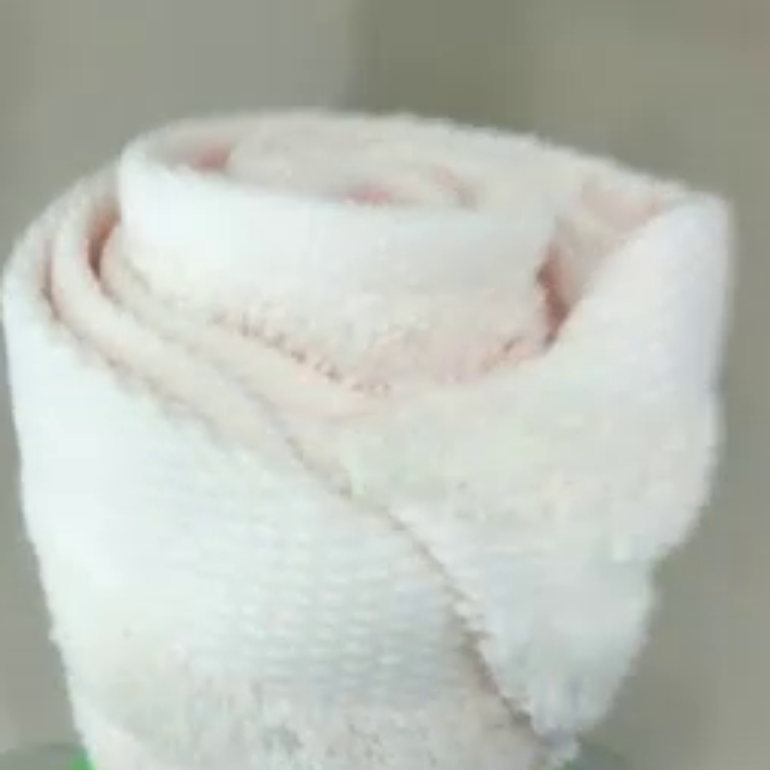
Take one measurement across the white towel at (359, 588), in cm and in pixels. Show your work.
Real size ≈ 5.4 cm
Edges: (46, 588), (650, 588)
Size in pixels = 650 - 46 = 604 px
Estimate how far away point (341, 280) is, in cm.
8.6
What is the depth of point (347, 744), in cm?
8.9
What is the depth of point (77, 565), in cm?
9.2
